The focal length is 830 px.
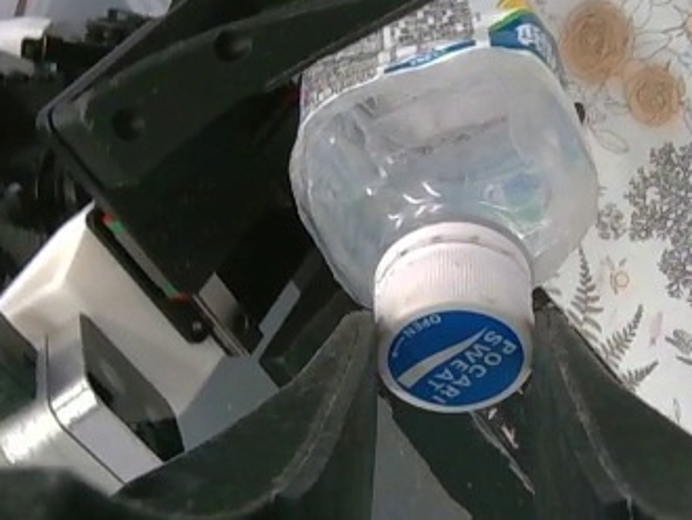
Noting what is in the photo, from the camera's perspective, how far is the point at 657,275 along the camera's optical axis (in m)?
0.377

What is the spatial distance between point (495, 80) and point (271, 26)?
6.7cm

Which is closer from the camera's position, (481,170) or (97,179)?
(481,170)

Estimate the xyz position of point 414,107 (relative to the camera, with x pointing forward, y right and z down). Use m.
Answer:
(0.172, 0.015, -0.032)

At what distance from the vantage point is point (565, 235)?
0.171 metres

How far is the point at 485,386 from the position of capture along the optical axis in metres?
0.150

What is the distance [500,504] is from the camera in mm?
468

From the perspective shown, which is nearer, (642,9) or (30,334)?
(30,334)

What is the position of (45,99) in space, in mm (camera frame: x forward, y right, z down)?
(320, -110, -60)

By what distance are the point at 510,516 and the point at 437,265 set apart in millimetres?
358

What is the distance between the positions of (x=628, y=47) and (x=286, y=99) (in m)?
0.206

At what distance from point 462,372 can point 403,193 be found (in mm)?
42

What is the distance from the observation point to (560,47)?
1.302ft

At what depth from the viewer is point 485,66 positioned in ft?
0.555

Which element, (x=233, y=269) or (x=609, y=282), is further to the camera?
(x=609, y=282)

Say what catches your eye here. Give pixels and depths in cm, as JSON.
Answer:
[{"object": "blue cap", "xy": [456, 357], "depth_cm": 14.7}]

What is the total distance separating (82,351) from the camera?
20.6 centimetres

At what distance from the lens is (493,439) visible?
1.521ft
